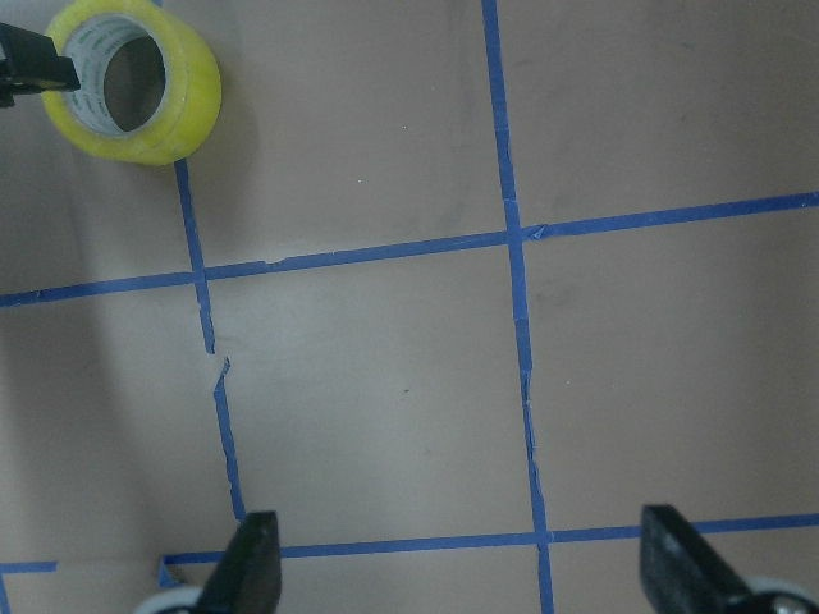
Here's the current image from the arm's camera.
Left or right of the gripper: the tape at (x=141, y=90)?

left

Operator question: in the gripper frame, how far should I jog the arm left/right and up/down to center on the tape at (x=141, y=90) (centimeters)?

left: 22.0 cm; up: 19.0 cm

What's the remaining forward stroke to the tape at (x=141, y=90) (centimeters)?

31.5 cm

